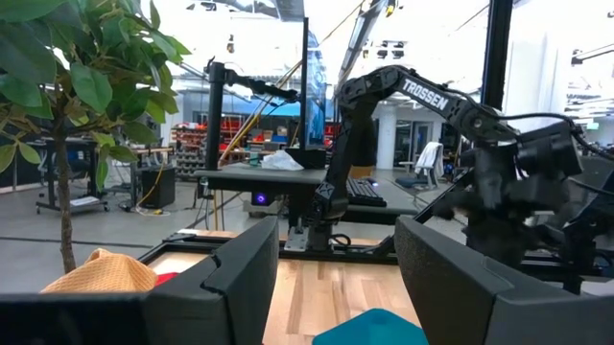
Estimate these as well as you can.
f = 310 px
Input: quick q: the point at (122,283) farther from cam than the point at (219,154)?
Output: no
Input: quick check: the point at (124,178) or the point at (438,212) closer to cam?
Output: the point at (438,212)
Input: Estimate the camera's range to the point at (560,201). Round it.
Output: 0.40 m
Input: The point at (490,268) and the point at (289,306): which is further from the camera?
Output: the point at (289,306)
